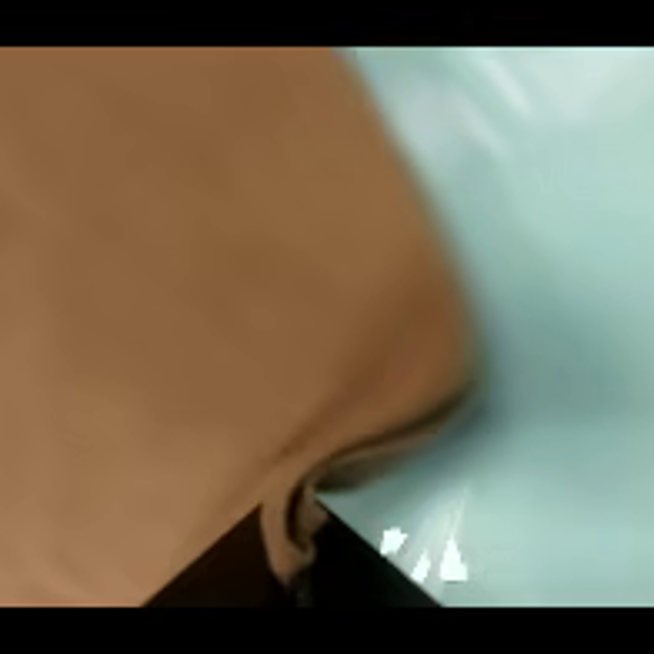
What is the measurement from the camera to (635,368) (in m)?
0.143

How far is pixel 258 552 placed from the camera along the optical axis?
6.00 inches

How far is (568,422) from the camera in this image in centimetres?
15.4

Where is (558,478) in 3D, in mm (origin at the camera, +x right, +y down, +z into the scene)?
(48, 32, 160)

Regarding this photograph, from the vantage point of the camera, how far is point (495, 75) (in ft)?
0.433

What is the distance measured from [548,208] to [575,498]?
2.45 inches

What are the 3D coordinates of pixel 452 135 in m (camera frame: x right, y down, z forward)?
(0.022, -0.034, 0.140)

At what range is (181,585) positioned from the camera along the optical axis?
0.135 metres

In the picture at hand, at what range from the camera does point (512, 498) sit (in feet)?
0.551

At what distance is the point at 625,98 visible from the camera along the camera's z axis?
12.5cm

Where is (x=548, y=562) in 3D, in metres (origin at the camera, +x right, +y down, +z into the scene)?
(0.049, 0.052, 0.170)

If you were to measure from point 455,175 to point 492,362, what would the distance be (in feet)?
0.127

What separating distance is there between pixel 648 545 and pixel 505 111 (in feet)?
0.298

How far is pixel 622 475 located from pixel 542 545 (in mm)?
27

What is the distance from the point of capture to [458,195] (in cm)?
14.5

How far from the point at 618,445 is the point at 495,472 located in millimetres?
27

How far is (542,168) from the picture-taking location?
0.135m
